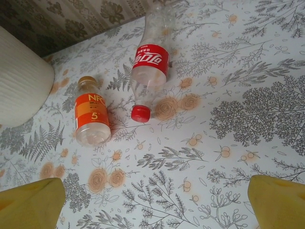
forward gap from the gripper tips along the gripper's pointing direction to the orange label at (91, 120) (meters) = 0.209
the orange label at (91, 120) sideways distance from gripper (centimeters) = left 10.3
